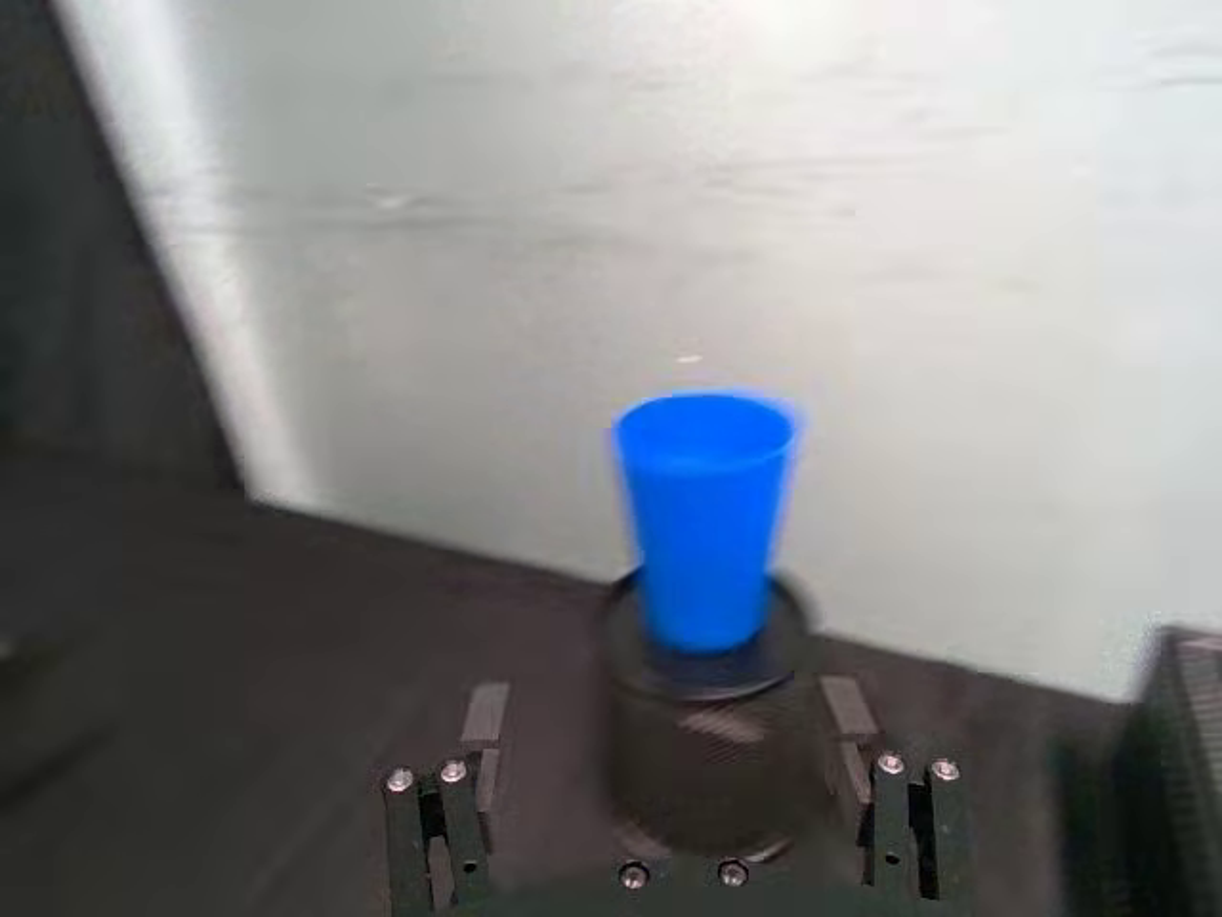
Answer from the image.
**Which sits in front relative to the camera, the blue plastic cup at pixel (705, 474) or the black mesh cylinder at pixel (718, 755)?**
It's the blue plastic cup.

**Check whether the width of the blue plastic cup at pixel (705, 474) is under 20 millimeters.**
no

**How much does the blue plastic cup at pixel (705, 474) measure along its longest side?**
around 96 millimeters

